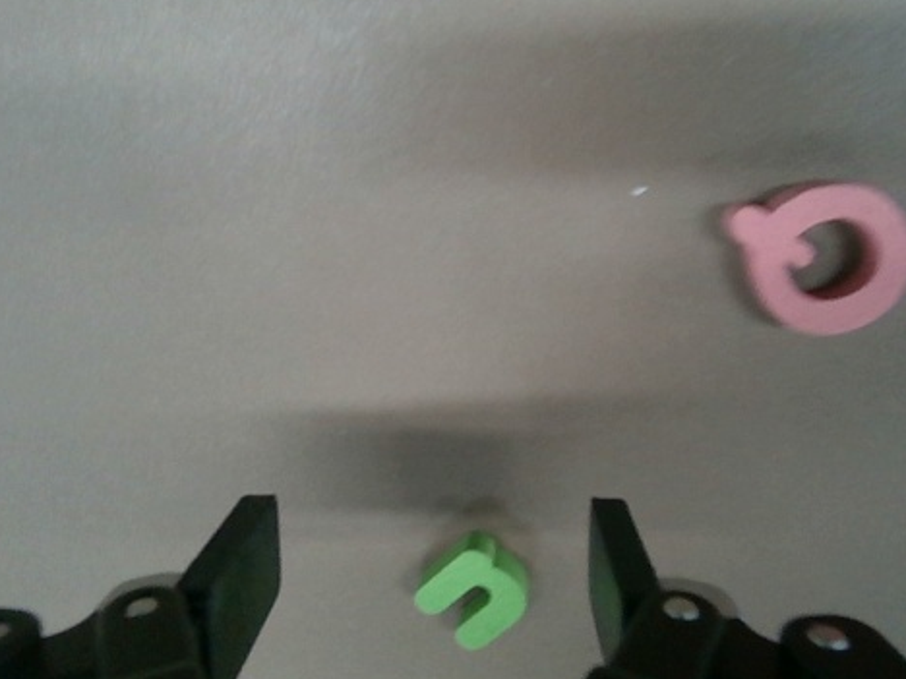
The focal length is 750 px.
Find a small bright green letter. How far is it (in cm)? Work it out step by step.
Pixel: (473, 581)
Opposite edges: (441, 556), (511, 625)
Size in the image = sqrt((511 - 441)**2 + (625 - 556)**2) = 98 px
Real size ~ 2.5 cm
Distance = focal length * real size / size in the image = 750 * 2.5 / 98 = 19.1 cm
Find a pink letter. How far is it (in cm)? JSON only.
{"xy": [825, 256], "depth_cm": 16.4}
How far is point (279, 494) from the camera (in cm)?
19.2
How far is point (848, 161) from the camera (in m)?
0.159
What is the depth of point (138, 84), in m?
0.167
